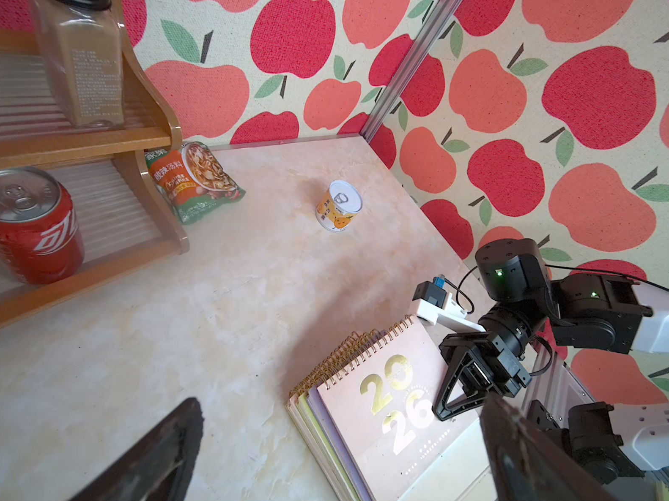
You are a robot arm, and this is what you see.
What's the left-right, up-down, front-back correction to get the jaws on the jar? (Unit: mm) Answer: 193 millimetres to the left, 106 millimetres up and 189 millimetres forward
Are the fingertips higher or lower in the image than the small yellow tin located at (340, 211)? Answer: Lower
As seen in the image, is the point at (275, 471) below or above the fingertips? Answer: Below
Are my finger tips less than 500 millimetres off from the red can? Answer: Yes
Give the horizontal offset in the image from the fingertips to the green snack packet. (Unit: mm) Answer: 215 millimetres to the left
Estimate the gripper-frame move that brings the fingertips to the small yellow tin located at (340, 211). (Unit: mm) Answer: 5 millimetres to the right, 90 millimetres down and 431 millimetres forward
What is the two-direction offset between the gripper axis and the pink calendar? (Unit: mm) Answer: 71 millimetres to the right and 232 millimetres down
